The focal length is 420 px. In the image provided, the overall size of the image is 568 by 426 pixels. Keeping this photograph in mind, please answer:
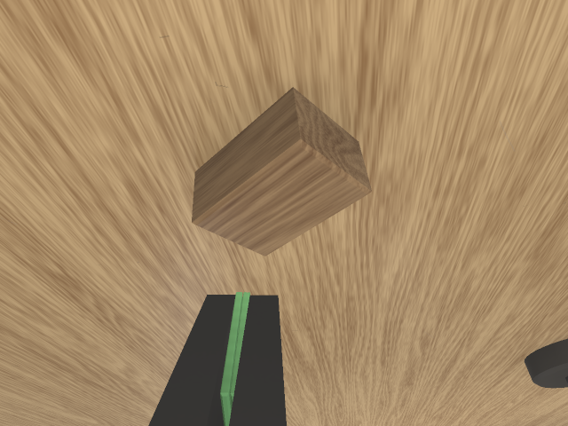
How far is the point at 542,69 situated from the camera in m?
0.129

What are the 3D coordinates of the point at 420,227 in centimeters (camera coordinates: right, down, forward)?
(6.3, 0.7, 19.3)

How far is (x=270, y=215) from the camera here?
0.444 feet

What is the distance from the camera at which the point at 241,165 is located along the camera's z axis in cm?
12.9

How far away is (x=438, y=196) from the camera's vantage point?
17.6cm

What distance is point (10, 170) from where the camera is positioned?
14.5 centimetres

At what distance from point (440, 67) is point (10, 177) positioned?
148 mm

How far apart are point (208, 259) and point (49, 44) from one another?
11.5 cm

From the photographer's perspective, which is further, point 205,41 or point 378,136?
point 378,136

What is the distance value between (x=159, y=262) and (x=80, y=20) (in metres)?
0.118

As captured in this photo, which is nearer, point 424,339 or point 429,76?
point 429,76

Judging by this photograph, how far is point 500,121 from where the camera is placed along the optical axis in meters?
0.145

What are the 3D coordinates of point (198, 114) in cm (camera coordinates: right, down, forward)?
(-2.7, -3.1, 13.3)

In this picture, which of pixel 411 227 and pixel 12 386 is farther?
pixel 12 386

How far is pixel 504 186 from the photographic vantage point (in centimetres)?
17.4

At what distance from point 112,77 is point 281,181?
57 mm

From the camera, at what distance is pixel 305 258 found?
20.8 centimetres
